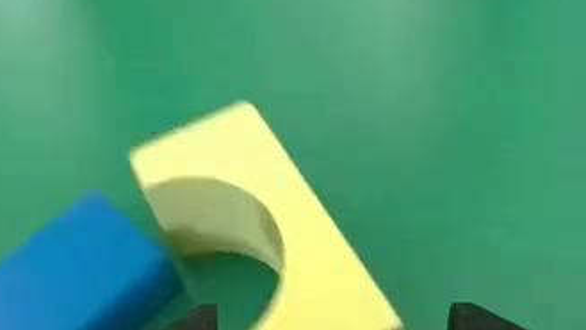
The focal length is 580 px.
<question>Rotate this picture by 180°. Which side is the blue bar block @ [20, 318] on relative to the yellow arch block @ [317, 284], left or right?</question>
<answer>right</answer>
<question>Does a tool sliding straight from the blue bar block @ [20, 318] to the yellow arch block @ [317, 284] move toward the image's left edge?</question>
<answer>no</answer>
